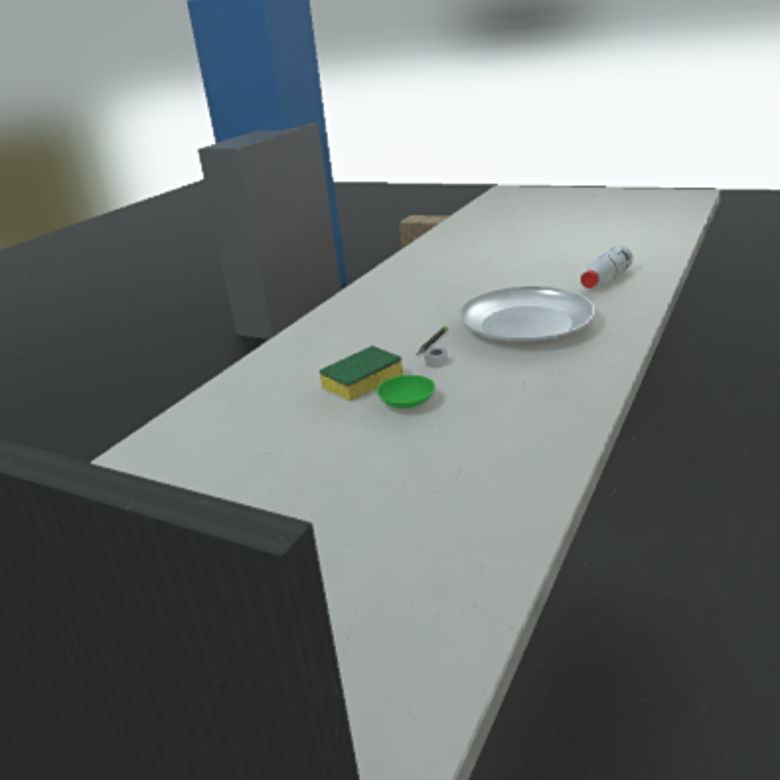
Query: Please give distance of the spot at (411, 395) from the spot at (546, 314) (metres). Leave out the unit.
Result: 0.329
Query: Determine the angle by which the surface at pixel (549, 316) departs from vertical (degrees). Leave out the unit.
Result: 89
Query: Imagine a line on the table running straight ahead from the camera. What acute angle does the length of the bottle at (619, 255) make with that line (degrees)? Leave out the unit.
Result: 43
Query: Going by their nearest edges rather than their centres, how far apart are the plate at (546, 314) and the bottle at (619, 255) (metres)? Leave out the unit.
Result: 0.061
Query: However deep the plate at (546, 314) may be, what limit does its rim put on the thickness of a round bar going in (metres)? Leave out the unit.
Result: 0.210
